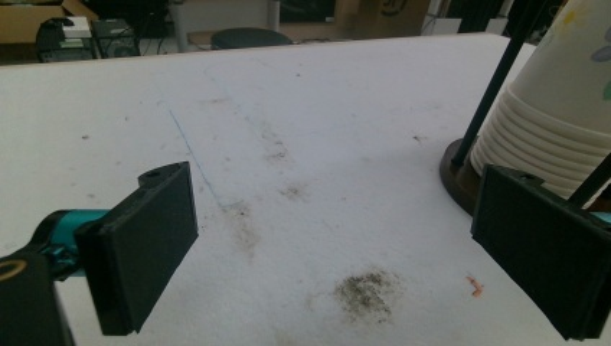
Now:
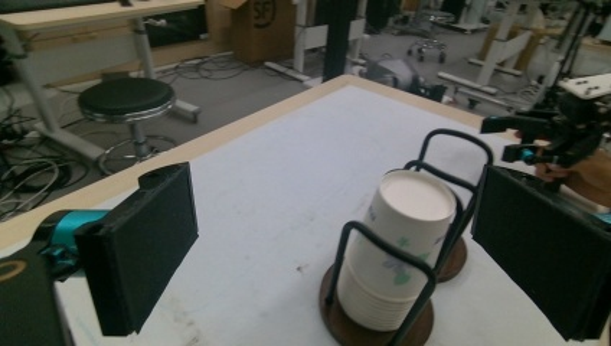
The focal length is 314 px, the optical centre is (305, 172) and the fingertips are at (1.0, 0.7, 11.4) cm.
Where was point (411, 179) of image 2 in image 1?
out of view
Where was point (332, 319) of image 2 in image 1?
[459, 179]
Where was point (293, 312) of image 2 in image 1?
[406, 168]
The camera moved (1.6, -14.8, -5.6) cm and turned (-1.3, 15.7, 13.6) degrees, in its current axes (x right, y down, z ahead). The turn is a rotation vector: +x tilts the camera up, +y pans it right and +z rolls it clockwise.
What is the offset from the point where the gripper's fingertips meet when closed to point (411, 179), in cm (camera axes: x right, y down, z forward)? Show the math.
In image 1: out of view, so can't triangulate
Depth by eye ≈ 24.1 cm
Right of the camera = (x − centre x) × depth / focal length = (411 − 305) × 24.1 / 314 = 8.1 cm
Down from the camera = (y − centre y) × depth / focal length = (179 − 172) × 24.1 / 314 = 0.5 cm
Offset = (right, down, depth) − fingertips = (8.1, 0.5, 24.1) − (1.0, 0.7, 11.4) = (7.1, -0.2, 12.7) cm
Between the fingers? no
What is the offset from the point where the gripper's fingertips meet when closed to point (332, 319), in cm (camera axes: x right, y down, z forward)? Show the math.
In image 1: (459, 179)
Lens distortion: small
Without the rotation = (459, 179) rotated by (1.3, -15.7, -13.6) degrees = (360, 148)
Disparity in y = 148 − 319 = -171 px
Pixels from centre = 148 − 172 = -24 px
Depth = (focal length × move down − pixels from centre × move ahead) / disparity = (314 × (-14.8) − (-24) × (-5.6)) / (-171) = (-4647.2 − 134.4) / (-171) = -4781.6 / (-171) = 28.0 cm
Right of the camera = (x − centre x) × depth / focal length = (332 − 305) × 28.0 / 314 = 2.4 cm
Down from the camera = (y − centre y) × depth / focal length = (319 − 172) × 28.0 / 314 = 13.1 cm
Offset = (right, down, depth) − fingertips = (2.4, 13.1, 28.0) − (1.0, 0.7, 11.4) = (1.4, 12.4, 16.6) cm
Between the fingers? no
